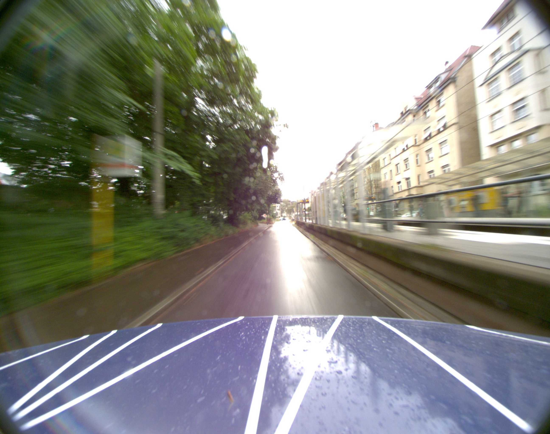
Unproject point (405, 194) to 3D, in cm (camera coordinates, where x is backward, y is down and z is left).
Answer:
(-3370, -429, -2259)

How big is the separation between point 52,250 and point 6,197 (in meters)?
3.74

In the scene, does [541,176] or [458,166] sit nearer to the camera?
[541,176]

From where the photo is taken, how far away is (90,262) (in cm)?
454

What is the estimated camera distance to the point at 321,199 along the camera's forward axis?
38.2ft

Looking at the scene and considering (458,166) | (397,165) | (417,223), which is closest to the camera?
(417,223)

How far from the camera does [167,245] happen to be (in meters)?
7.61

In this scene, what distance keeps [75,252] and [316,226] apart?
11.1m

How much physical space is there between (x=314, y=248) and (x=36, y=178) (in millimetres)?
10710

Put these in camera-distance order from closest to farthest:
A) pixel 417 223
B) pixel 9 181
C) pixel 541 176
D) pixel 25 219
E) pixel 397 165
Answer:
1. pixel 417 223
2. pixel 25 219
3. pixel 9 181
4. pixel 541 176
5. pixel 397 165

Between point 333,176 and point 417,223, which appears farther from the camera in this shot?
point 333,176

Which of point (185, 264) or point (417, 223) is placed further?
point (185, 264)

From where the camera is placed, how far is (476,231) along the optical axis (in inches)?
448

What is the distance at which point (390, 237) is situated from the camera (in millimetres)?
5722

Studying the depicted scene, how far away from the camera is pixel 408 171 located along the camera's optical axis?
3238 centimetres

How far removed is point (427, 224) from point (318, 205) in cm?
962

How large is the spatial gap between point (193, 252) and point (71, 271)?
520 centimetres

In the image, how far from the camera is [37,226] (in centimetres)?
405

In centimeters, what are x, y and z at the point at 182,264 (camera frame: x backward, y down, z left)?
(-671, 160, 325)

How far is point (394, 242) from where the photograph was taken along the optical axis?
541cm

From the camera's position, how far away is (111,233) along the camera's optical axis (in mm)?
5850

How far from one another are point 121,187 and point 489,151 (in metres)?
38.0

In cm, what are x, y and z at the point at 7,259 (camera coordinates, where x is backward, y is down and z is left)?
(-340, 70, 472)
